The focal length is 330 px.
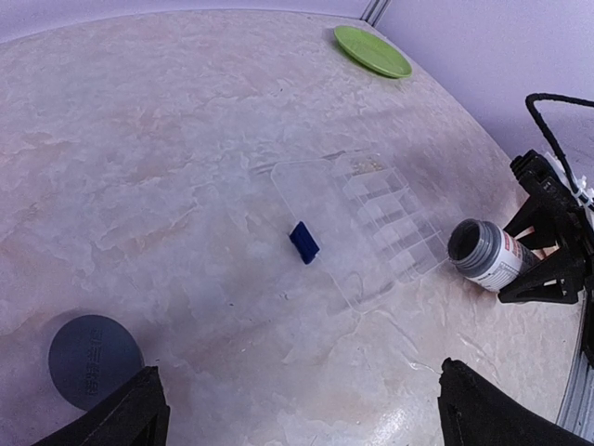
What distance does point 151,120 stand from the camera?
0.251 meters

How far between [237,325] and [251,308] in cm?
1.5

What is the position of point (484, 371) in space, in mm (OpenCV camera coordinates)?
(167, 132, 240)

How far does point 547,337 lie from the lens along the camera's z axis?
0.298m

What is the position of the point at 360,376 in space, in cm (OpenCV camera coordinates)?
(4.2, 10.2, 20.0)

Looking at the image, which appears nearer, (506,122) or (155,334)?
(155,334)

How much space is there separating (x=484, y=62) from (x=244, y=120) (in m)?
0.568

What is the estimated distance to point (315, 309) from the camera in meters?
0.216

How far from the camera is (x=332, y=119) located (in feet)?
1.140

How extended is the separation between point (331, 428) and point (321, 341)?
0.191ft

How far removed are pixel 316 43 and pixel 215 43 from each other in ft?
0.575

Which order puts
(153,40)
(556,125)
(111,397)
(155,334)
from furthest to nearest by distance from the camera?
(556,125)
(153,40)
(155,334)
(111,397)

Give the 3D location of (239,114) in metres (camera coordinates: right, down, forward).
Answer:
(-0.055, -0.102, 0.295)

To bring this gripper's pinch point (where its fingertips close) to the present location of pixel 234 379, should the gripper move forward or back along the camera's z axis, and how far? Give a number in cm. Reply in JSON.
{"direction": "forward", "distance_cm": 7.7}

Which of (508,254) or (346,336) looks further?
(508,254)

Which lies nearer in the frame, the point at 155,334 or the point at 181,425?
the point at 181,425

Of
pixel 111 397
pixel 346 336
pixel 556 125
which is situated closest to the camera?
pixel 111 397

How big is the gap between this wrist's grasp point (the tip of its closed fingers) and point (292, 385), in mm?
100

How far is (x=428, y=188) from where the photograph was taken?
0.347m

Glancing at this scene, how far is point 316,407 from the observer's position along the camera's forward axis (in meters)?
0.179

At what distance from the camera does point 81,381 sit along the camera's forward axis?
0.122 m

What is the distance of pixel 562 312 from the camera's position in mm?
340

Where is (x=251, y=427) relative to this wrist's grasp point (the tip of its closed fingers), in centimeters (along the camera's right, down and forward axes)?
(-2.7, 6.4, 6.5)

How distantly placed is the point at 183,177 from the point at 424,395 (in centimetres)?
24.2

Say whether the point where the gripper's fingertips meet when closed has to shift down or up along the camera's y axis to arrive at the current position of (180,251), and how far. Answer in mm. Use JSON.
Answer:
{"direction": "up", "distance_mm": 33}

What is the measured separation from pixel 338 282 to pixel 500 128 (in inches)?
23.20

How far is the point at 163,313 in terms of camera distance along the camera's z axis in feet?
0.579
